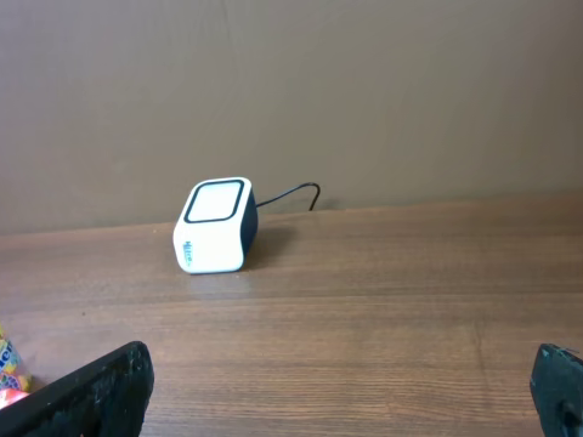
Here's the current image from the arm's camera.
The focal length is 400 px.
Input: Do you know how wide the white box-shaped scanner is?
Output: The white box-shaped scanner is approximately 10.3 cm in width.
